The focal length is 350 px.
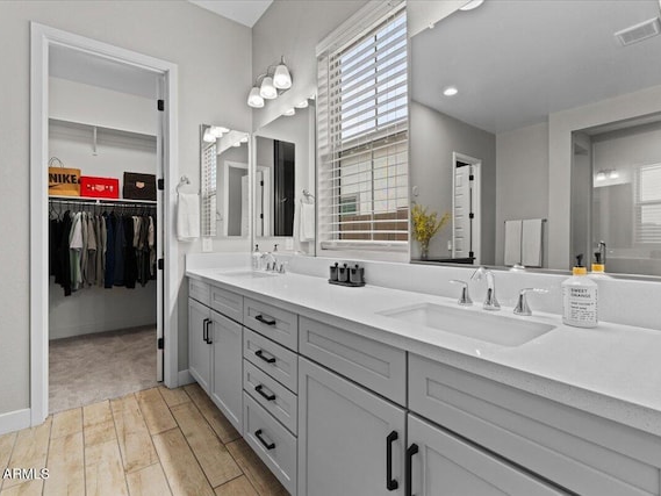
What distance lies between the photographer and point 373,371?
974mm

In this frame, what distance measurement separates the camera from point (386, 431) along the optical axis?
3.06 feet

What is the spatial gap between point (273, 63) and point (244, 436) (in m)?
2.56

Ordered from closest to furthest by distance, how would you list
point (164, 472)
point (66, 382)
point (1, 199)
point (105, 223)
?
point (164, 472) < point (1, 199) < point (66, 382) < point (105, 223)

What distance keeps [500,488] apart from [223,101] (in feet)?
9.82

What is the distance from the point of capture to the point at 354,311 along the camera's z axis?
3.67 feet

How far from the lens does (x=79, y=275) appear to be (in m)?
3.55

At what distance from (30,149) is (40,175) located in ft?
0.51

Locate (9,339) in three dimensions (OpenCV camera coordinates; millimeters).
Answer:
(-1834, 526, 2035)

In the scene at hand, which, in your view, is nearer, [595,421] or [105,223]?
[595,421]

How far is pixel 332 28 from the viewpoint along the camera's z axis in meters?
2.14

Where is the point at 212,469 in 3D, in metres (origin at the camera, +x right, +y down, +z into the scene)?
(-0.55, 1.03, 1.63)

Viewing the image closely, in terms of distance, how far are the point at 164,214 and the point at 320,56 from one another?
156cm

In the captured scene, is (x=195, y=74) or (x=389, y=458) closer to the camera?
(x=389, y=458)

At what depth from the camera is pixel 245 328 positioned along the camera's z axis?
1.70m

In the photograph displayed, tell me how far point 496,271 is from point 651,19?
83 cm

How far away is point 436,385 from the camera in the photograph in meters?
0.81

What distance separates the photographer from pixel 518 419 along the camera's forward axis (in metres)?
0.66

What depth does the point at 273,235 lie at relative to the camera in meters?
2.70

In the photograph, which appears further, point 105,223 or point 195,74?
point 105,223

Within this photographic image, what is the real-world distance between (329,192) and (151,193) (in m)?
2.84

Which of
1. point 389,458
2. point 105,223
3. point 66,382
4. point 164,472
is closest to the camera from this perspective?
point 389,458

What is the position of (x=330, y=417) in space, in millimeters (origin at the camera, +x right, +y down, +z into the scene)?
(1, 549, 1131)
